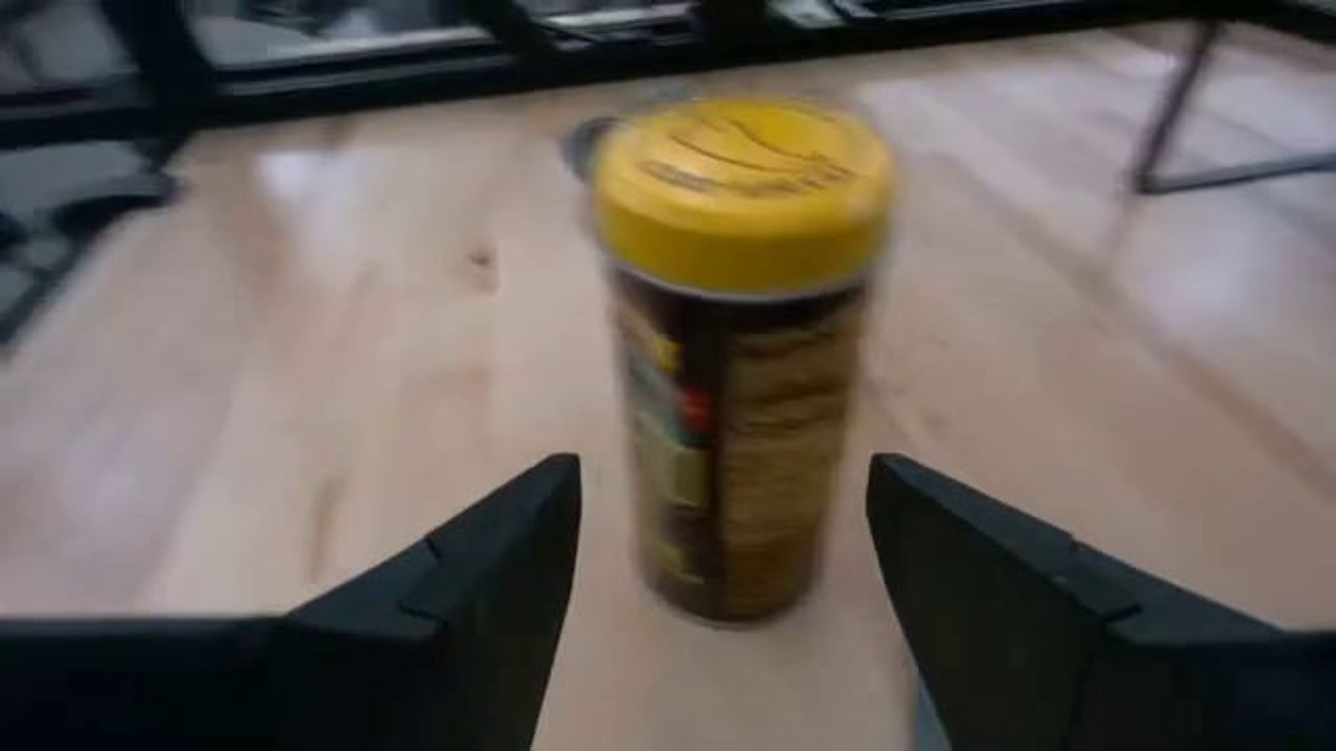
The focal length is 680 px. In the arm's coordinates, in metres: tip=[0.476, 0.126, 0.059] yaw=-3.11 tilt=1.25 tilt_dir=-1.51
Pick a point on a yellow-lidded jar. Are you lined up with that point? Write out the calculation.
Yellow-lidded jar: at (744, 184)
Spot straight below the gripper: (738, 693)
Error right in the picture ≈ 0.004 m
Error up in the picture ≈ 0.023 m
Picture right, in the arm's axes = (cos(yaw), sin(yaw)) = (cos(-3.11), sin(-3.11)) = (-1.000, -0.032)
Picture up, in the arm's axes = (-sin(yaw), cos(yaw)) = (0.032, -1.000)
Move = error right × picture right + error up × picture up = 0.004 × (-1.000, -0.032) + 0.023 × (0.032, -1.000) = (-0.003, -0.023) m
New position = tip + move = (0.476, 0.126) + (-0.003, -0.023) = (0.473, 0.103) m
Length of the move = √((-0.003)² + (-0.023)²) = 0.023 m
Lined up (within 0.02 m)? 0.023 ≥ 0.02, so no
